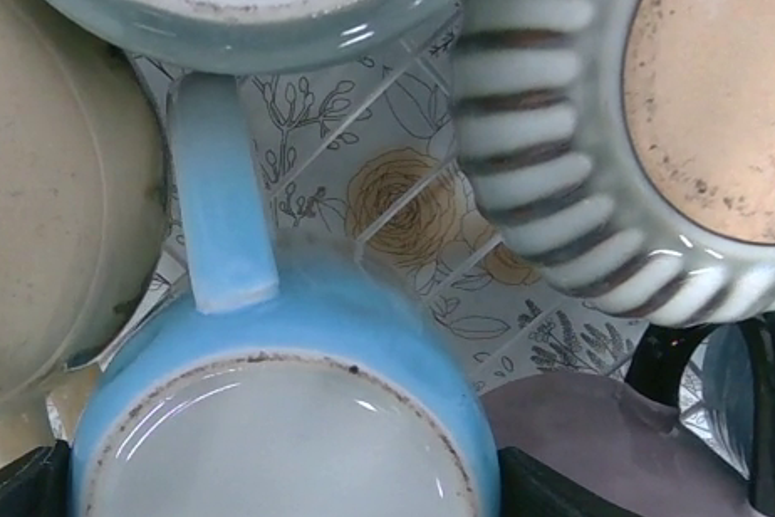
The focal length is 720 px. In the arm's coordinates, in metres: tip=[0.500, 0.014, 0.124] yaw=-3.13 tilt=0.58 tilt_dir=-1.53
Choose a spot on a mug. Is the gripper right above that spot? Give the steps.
Mug: pixel (282, 499)
Spot straight below the gripper: (283, 454)
Offset right in the picture ≈ 0.001 m
Offset up in the picture ≈ 0.007 m (measured parallel to the ground, though from here the point appears below the landing spot)
Picture right, in the arm's axes = (cos(yaw), sin(yaw)) = (cos(-3.13), sin(-3.13)) = (-1.000, -0.012)
Picture up, in the arm's axes = (-sin(yaw), cos(yaw)) = (0.012, -1.000)
Move = offset right * picture right + offset up * picture up = 0.001 * (-1.000, -0.012) + 0.007 * (0.012, -1.000) = (-0.001, -0.007) m
Target = tip + move = (0.500, 0.014) + (-0.001, -0.007) = (0.499, 0.007) m
Distance to move = sqrt((-0.001)^2 + (-0.007)^2) = 0.007 m
Lined up (within 0.02 m)? 0.007 < 0.02, so yes
